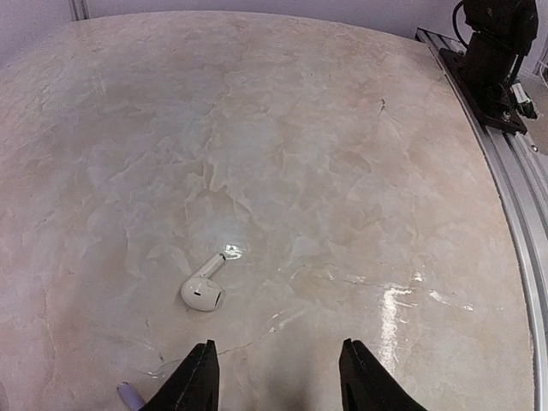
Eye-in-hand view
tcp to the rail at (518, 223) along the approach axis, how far approximately 8.8 centimeters
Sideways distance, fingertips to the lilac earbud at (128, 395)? 6.5 centimeters left
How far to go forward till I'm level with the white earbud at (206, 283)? approximately 4.0 centimeters
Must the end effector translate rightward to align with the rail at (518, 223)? yes
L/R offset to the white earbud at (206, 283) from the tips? 3.2 centimeters left
